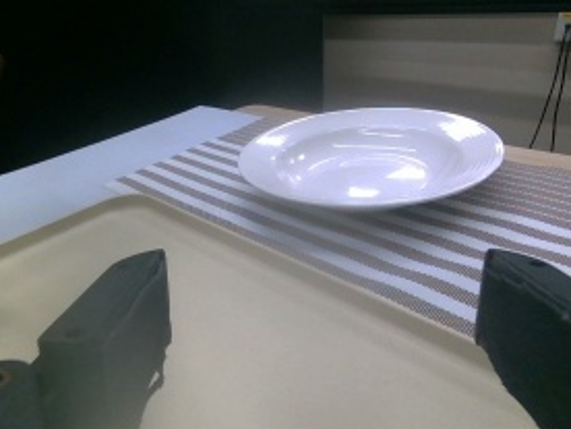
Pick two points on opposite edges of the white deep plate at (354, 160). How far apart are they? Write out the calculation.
Physical size ≈ 20.2 cm
Edges: (241, 158), (501, 158)
Size in pixels = 501 - 241 = 260 px
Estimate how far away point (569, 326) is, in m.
0.07
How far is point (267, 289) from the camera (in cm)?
27.4
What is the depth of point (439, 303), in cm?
25.2
